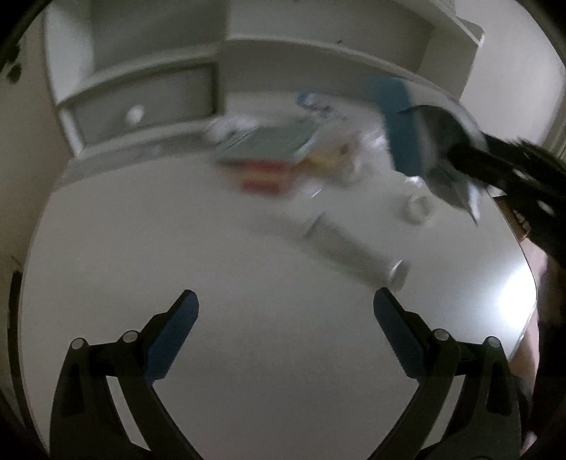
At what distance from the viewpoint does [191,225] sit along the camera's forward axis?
0.599 ft

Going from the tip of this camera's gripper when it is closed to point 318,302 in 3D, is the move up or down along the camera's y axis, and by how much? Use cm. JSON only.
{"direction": "down", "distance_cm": 2.1}

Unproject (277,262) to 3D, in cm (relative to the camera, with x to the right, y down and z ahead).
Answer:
(-0.3, 2.6, 17.5)

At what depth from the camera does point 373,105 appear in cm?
44.1

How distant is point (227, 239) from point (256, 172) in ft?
0.244

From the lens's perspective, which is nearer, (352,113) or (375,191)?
(375,191)

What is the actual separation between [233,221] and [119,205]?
5.12 inches

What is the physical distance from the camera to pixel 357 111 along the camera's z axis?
1.273ft

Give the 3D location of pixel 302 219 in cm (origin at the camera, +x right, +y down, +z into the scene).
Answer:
(1.9, -1.0, 20.2)

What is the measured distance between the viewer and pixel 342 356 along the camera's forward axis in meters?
0.138

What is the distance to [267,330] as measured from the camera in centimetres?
14.4

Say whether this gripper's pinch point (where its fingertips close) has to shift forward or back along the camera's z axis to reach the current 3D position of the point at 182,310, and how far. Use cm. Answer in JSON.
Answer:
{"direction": "back", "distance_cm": 4.1}

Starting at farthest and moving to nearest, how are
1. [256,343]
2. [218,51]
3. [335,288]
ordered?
[218,51], [335,288], [256,343]

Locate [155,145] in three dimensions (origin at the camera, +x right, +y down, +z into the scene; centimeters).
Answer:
(-16.9, -11.3, 24.1)

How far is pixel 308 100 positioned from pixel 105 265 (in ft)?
1.107

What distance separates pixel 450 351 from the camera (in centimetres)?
5.2

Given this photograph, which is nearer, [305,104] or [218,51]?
[218,51]

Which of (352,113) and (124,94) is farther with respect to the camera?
(352,113)

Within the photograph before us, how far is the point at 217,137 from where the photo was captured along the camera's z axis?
0.249 m

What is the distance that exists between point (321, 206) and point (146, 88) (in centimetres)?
28.2

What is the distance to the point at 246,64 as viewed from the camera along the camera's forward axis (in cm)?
33.0

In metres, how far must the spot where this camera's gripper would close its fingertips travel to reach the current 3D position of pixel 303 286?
0.040

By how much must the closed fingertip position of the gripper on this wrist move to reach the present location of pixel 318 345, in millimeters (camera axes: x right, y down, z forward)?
(27, 49, 11)

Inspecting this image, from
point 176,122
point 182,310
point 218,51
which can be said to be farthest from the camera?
point 176,122

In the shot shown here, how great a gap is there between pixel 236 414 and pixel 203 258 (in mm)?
123

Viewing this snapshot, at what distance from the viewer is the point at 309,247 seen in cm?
18.6

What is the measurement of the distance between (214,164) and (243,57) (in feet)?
0.888
